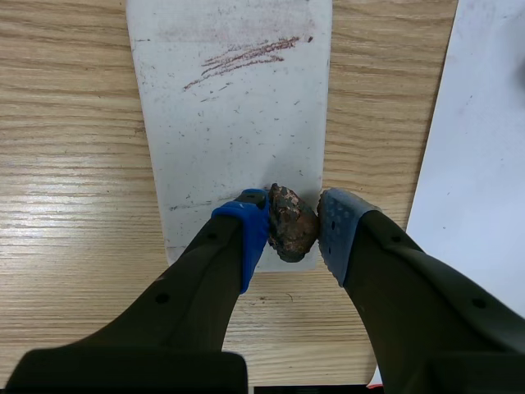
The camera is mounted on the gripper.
Q1. How wide should I open the fingers to get around the dark brownish mineral at pixel (294, 222)?
(a) 3.3 cm (b) 2.0 cm
A1. b

Q2. How far is the dark brownish mineral at pixel (294, 222) from where the picture was taken?
(a) 12.8 cm (b) 57.9 cm (c) 27.2 cm
A2. a

